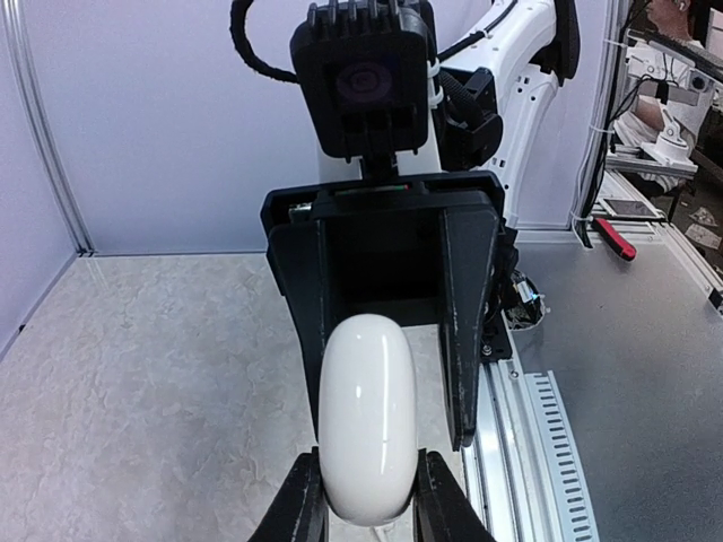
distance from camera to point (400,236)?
Roughly 6 inches from the viewpoint.
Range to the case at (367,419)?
Depth: 3 inches.
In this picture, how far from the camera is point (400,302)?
The depth is 7 inches.
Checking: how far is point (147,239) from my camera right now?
Depth: 29 inches.
